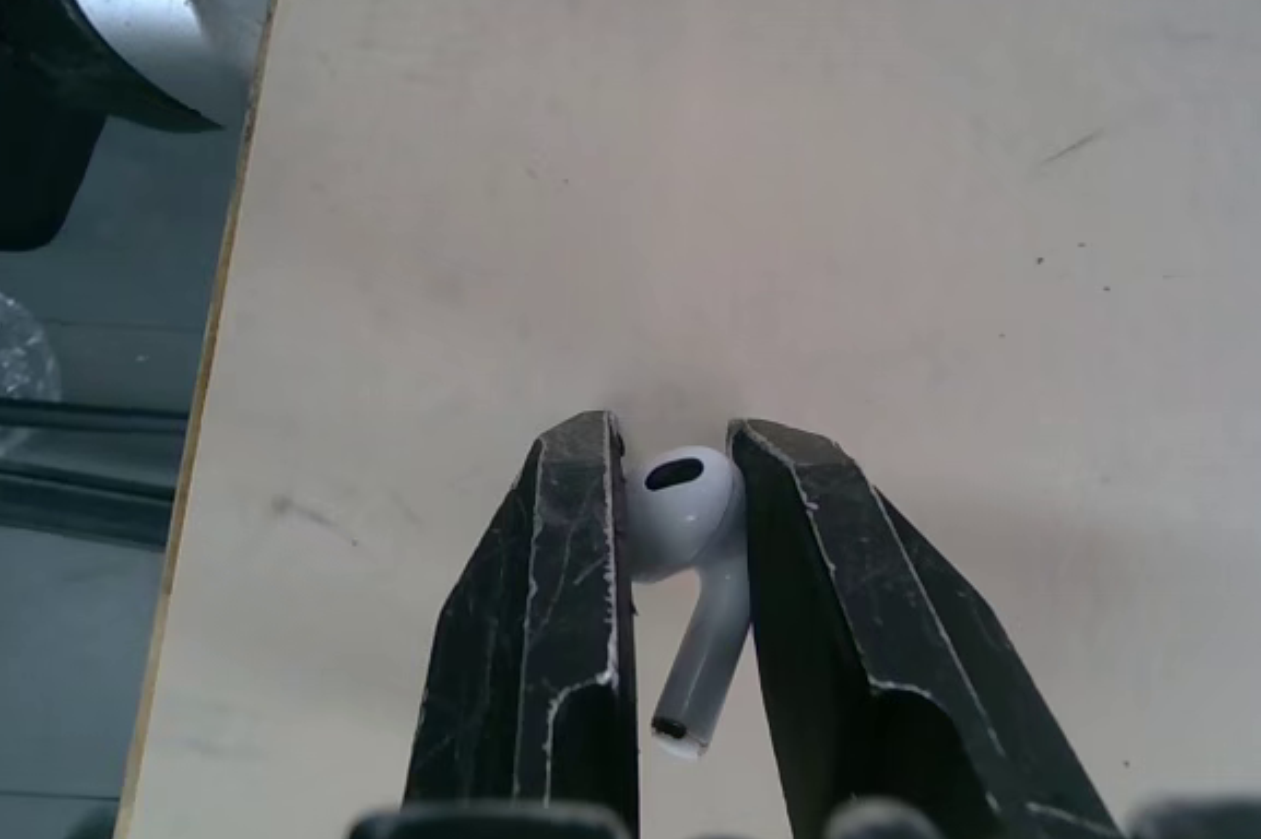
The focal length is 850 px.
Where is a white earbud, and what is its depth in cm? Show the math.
Position in the image: (687, 497)
Edge pixels: (683, 449), (696, 757)
Apparent size = √((696 − 683)² + (757 − 449)²) = 308 px
True size ≈ 3.3 cm
Depth = focal length × true size / apparent size = 850 × 3.3 / 308 = 9.1 cm
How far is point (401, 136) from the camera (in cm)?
10.3
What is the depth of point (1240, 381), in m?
0.103
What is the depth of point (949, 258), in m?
0.104
